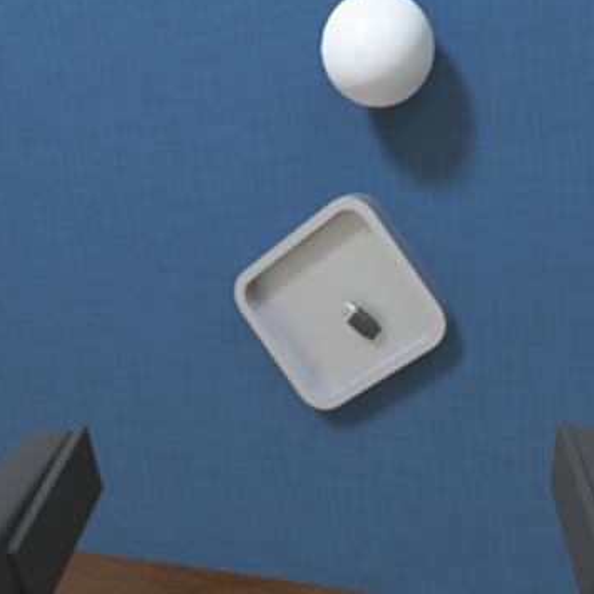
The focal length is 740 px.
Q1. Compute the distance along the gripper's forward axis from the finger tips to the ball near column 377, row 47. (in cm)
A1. 28.4 cm

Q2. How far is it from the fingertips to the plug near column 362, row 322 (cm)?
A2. 34.1 cm

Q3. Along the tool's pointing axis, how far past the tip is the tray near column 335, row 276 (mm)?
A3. 319 mm

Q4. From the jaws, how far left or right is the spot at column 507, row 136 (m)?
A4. right: 0.074 m

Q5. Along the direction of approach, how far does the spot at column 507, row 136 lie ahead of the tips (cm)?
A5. 30.8 cm

